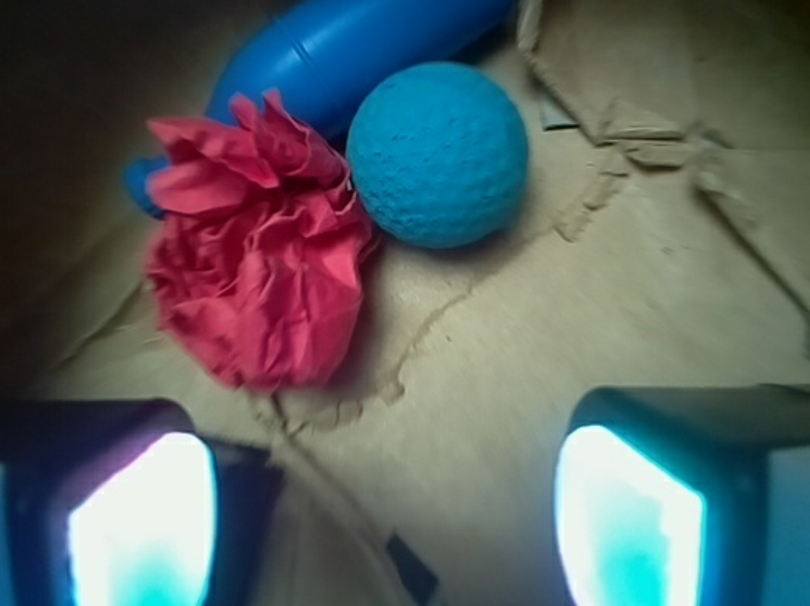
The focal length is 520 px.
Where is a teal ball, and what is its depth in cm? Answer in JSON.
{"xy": [437, 151], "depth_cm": 10.1}
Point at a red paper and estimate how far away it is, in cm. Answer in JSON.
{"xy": [263, 241], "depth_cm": 10.6}
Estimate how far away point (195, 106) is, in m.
0.144
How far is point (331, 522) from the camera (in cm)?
11.2
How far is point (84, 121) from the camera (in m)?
0.130
